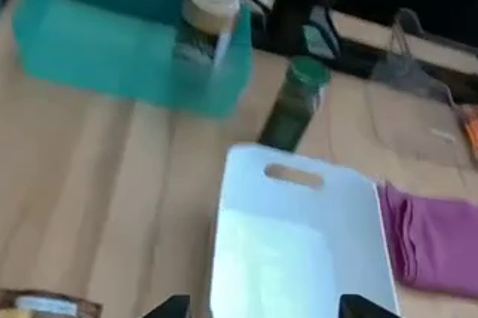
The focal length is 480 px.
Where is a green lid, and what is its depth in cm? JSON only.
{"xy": [308, 72], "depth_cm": 47.0}
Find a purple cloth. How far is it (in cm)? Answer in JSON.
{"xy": [475, 251], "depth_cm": 51.5}
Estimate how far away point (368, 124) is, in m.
0.64
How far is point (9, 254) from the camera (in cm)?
38.3
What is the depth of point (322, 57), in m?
0.68
